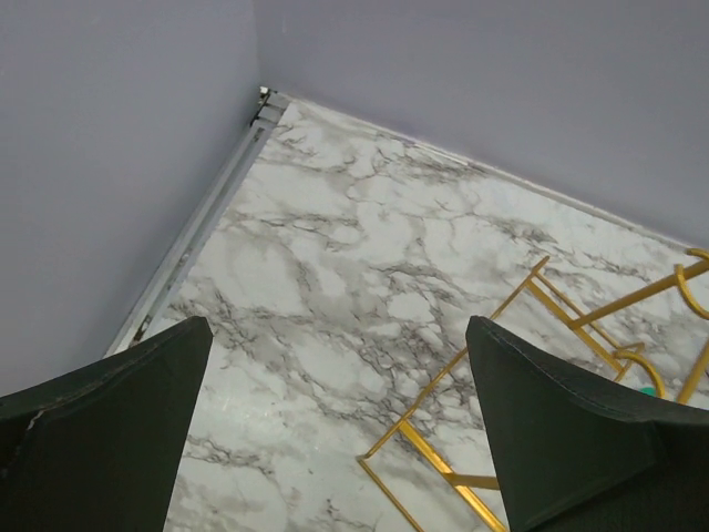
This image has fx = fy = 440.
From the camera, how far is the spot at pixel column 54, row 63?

The depth is 29.8 centimeters.

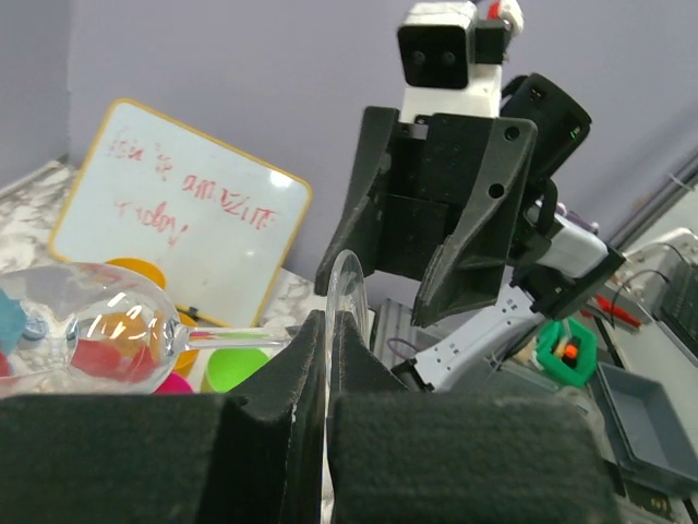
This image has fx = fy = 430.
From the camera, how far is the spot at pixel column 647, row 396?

The depth is 250.7 centimeters.

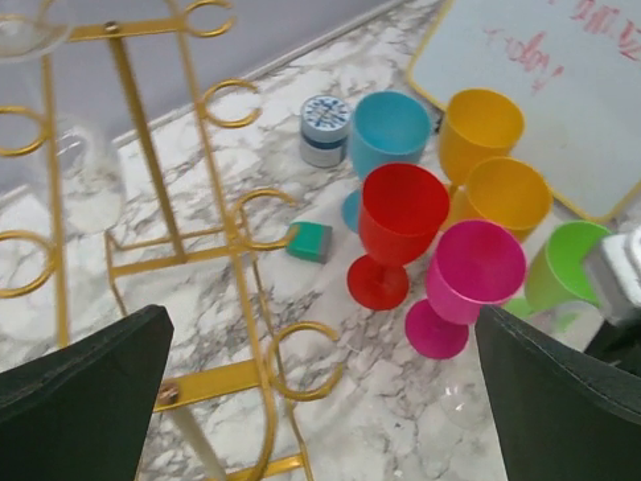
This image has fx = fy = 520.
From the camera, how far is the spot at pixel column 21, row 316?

The depth is 57.4 centimeters.

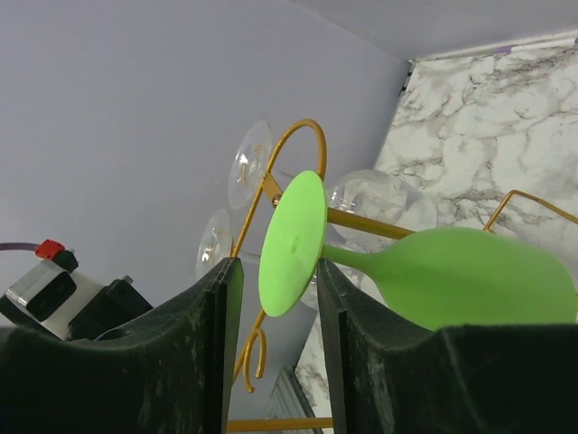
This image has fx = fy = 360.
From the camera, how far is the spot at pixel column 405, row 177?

The depth is 62.2 centimeters.

